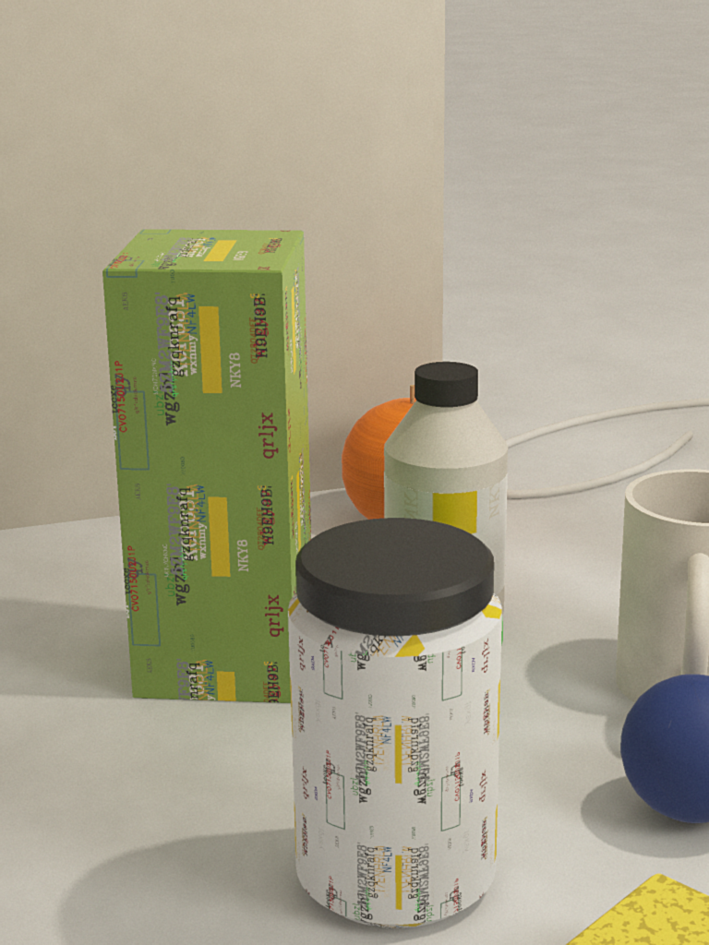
Q: Depth comparison between the jar at 395,720 and the box at 210,456: which is farther?
1: the jar 2: the box
A: 2: the box
Q: Do you think the spot at 607,300 or the mug at 664,580 is closer to the camera?
1: the mug at 664,580 2: the spot at 607,300
A: 1: the mug at 664,580
Q: The spot at 630,733 is how far from the camera?
1: 889 millimetres 2: 619 millimetres
A: 2: 619 millimetres
Q: What's the distance from my viewpoint to the spot at 278,652?
1: 2339 millimetres 2: 393 millimetres 3: 1290 millimetres 4: 712 millimetres
A: 4: 712 millimetres
Q: Who is nearer to the camera, the spot at 616,360 or the spot at 418,1?
1: the spot at 418,1 2: the spot at 616,360
A: 1: the spot at 418,1
Q: Give me the depth of the spot at 208,412.
1: 674 millimetres 2: 339 millimetres 3: 1340 millimetres
A: 1: 674 millimetres
Q: How far into the scene is the spot at 456,2, counting from the camera?
1: 7886 millimetres 2: 1849 millimetres 3: 3819 millimetres
A: 3: 3819 millimetres
